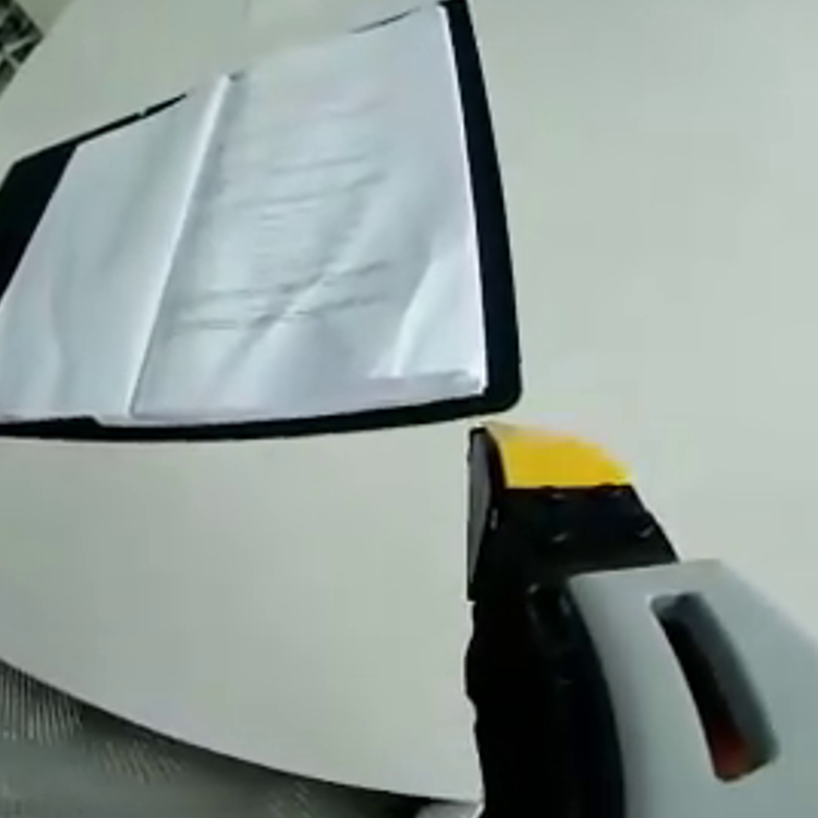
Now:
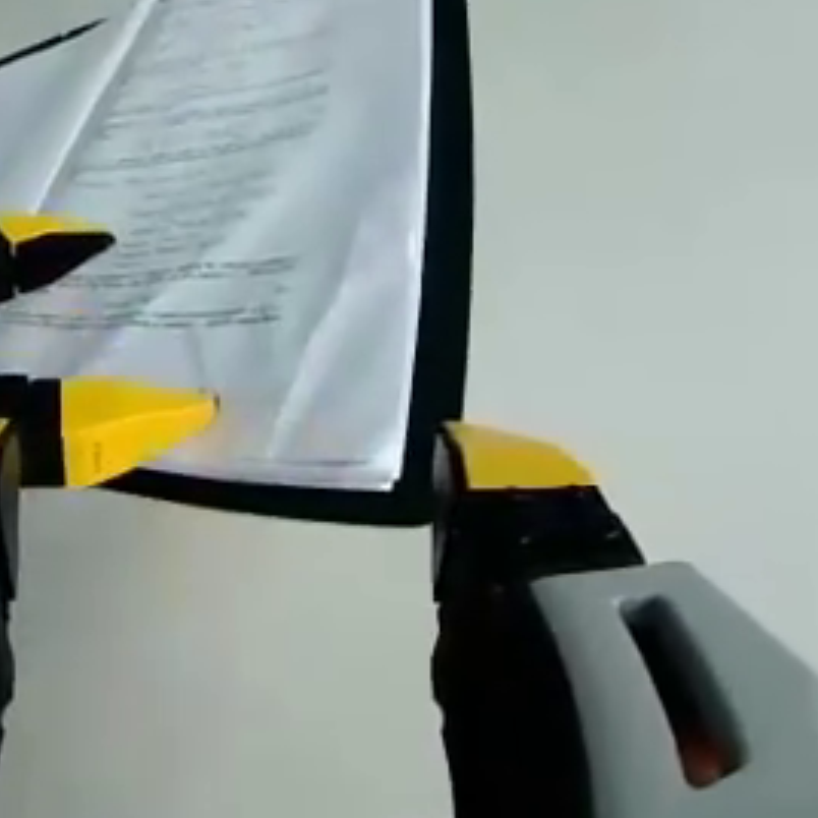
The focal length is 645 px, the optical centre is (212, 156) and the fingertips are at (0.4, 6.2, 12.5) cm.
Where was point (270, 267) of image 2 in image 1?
[373, 272]
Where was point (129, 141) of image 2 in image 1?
[238, 196]
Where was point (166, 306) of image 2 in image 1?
[299, 307]
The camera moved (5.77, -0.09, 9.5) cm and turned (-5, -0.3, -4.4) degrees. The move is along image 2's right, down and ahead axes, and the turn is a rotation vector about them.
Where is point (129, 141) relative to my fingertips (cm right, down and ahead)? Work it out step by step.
Match in image 1: (238, 196)
Lens distortion: small
Corrected for the turn = (238, 196) rotated by (5, 0.3, 4.4) degrees = (240, 142)
Shift in x = 240 − 129 = 111 px
Pixels from centre = 240 − 212 = 28 px
Depth = (focal length × move right − pixels from centre × move ahead) / shift = (645 × 5.77 − 28 × 9.5) / 111 = (3721.65 − 266) / 111 = 3455.65 / 111 = 31.1 cm
Right of the camera = (x − centre x) × depth / focal length = (129 − 212) × 31.1 / 645 = -4.0 cm
Down from the camera = (y − centre y) × depth / focal length = (141 − 156) × 31.1 / 645 = -0.7 cm
From the fingertips = (right, down, depth) − fingertips = (-4.0, -0.7, 31.1) − (0.4, 6.2, 12.5) = (-4.4, -6.9, 18.6) cm
Between the fingers? no
